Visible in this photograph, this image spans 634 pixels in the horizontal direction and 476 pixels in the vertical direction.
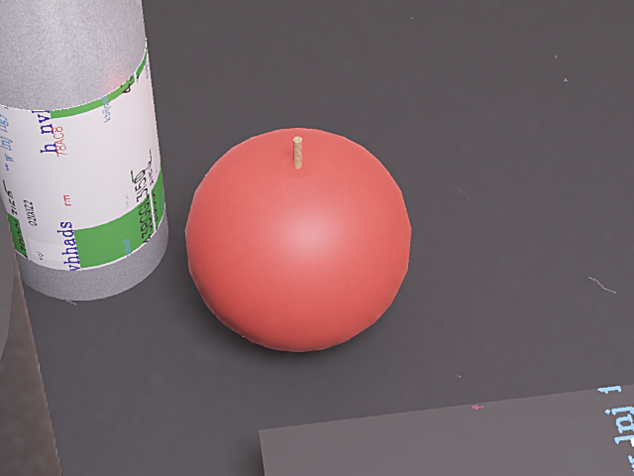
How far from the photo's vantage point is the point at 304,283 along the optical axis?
0.356m

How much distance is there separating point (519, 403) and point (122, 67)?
0.467 feet

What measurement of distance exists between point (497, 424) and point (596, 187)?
0.128 m

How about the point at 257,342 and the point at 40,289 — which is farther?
the point at 40,289

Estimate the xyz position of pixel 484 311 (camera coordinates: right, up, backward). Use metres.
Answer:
(0.053, -0.023, -0.409)

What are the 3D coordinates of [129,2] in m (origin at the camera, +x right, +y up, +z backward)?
(-0.051, 0.064, -0.352)

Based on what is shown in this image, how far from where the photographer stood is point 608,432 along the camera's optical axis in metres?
0.347

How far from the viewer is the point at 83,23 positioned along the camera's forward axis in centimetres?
33.9

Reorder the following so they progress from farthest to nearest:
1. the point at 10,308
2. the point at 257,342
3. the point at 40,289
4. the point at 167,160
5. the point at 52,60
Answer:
the point at 167,160 > the point at 40,289 > the point at 257,342 > the point at 52,60 > the point at 10,308

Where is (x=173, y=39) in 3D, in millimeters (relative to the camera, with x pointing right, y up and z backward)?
(-55, 76, -497)

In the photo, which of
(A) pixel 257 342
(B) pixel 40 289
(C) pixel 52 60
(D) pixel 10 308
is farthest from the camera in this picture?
(B) pixel 40 289

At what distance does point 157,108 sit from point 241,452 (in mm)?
151

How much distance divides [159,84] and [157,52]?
19 millimetres

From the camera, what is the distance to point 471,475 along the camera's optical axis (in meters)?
0.338

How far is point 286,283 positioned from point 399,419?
0.048 m

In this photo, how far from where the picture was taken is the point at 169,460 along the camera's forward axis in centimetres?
37.2

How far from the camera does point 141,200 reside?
0.393 meters

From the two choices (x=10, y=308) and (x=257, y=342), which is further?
(x=257, y=342)

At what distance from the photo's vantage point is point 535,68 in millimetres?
487

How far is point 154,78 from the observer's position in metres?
0.482

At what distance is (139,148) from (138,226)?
0.099 feet

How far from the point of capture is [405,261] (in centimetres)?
37.8
